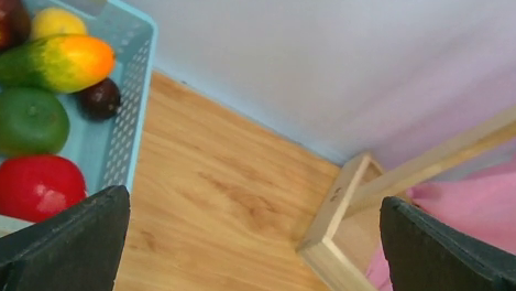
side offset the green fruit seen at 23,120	Left: 21.5 centimetres
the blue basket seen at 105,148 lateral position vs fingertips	Left: 17.0 centimetres
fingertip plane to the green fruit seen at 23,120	18.4 centimetres
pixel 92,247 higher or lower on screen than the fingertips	Lower
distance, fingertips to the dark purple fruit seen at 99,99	36.8 centimetres
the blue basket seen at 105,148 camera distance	47.7 centimetres
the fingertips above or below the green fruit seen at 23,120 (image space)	Below
